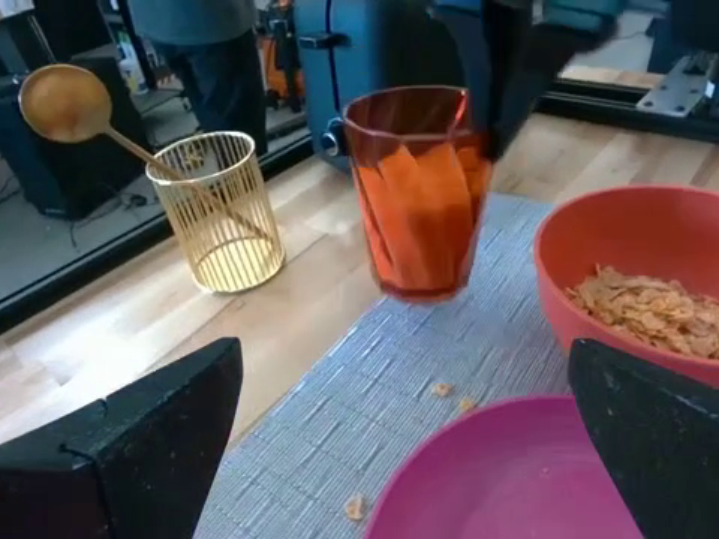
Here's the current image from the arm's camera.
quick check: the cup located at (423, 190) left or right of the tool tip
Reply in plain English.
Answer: Should be right.
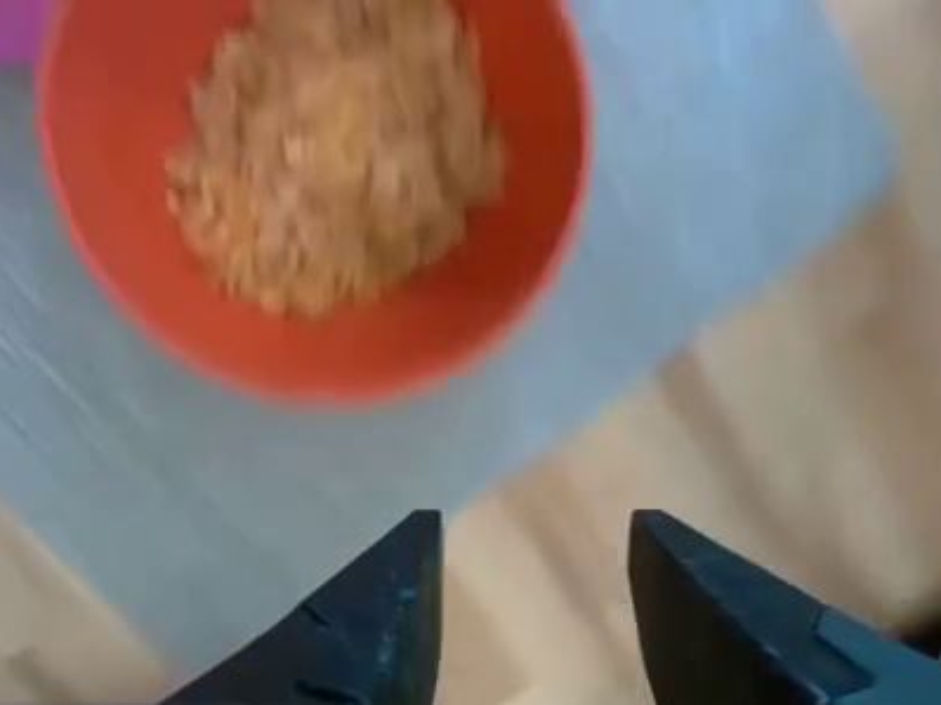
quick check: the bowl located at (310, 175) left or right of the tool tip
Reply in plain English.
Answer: Should be left.
